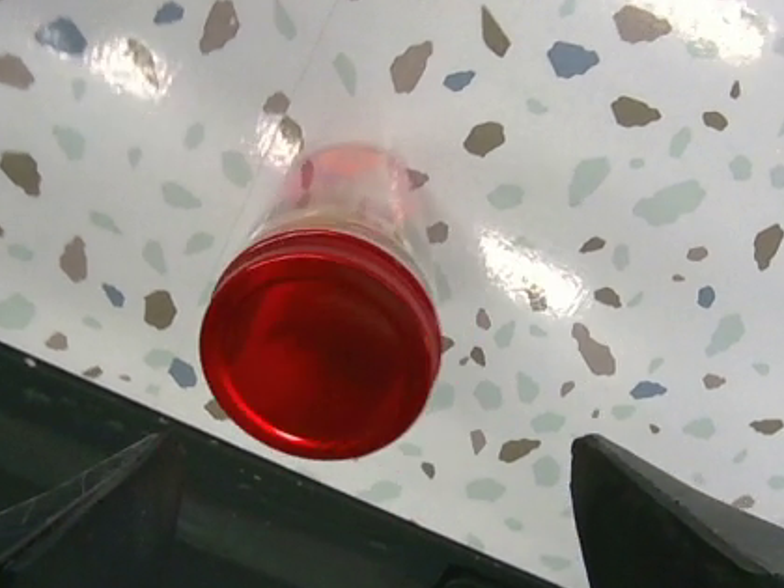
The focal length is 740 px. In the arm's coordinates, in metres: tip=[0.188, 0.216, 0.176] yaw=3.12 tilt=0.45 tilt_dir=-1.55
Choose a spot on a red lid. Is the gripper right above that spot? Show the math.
Red lid: at (322, 331)
Where the gripper would land: (378, 362)
Error right in the image ~ -0.015 m
Error up in the image ~ 0.008 m
Image right, in the arm's axes = (cos(yaw), sin(yaw)) = (cos(3.12), sin(3.12)) = (-1.000, 0.022)
Image up, in the arm's axes = (-sin(yaw), cos(yaw)) = (-0.022, -1.000)
Move = error right * image right + error up * image up = -0.015 * (-1.000, 0.022) + 0.008 * (-0.022, -1.000) = (0.015, -0.008) m
Goal = tip + move = (0.188, 0.216) + (0.015, -0.008) = (0.203, 0.208) m
Distance to move = sqrt(0.015**2 + (-0.008)**2) = 0.017 m
Lined up (within 0.02 m)? 0.017 < 0.02, so yes
